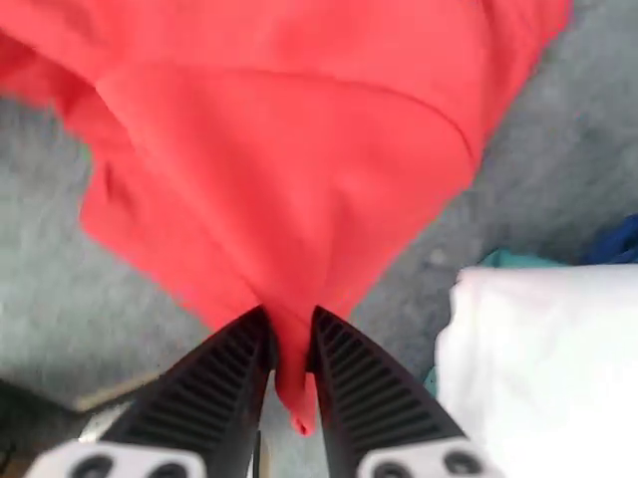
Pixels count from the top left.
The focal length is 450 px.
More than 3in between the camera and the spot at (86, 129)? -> yes
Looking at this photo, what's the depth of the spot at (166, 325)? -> The spot at (166, 325) is at a depth of 9.8in.
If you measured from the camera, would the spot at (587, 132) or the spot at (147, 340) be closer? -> Measured from the camera, the closer of the spot at (587, 132) and the spot at (147, 340) is the spot at (587, 132).
